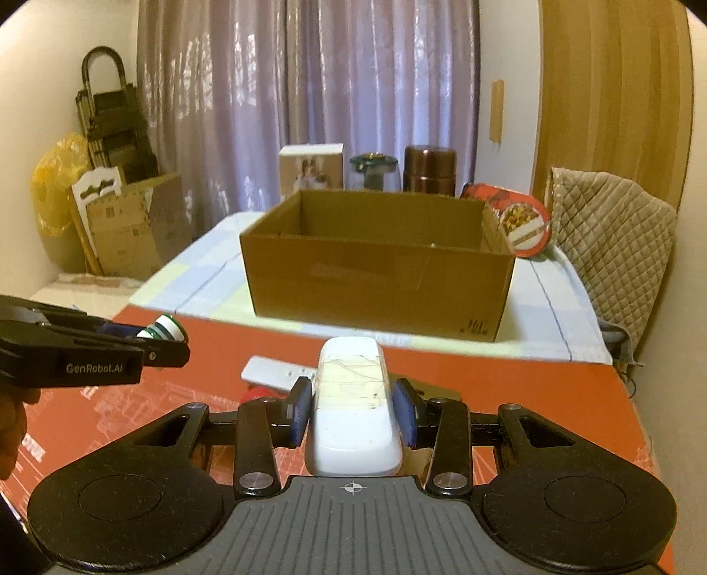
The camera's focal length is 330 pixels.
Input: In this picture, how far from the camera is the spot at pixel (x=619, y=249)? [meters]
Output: About 0.60 metres.
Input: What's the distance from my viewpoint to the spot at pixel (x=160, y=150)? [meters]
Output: Looks like 1.58 metres.
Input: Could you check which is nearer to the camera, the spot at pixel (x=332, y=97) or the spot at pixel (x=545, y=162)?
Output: Looks like the spot at pixel (x=545, y=162).
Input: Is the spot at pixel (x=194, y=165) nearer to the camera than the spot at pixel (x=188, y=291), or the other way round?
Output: I'd say the spot at pixel (x=188, y=291).
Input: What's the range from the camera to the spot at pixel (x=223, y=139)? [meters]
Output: Its depth is about 1.49 metres.
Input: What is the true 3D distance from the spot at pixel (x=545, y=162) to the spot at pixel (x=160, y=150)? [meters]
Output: Roughly 1.97 metres in a straight line.
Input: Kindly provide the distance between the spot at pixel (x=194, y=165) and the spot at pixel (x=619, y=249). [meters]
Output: About 1.94 metres, straight-line.
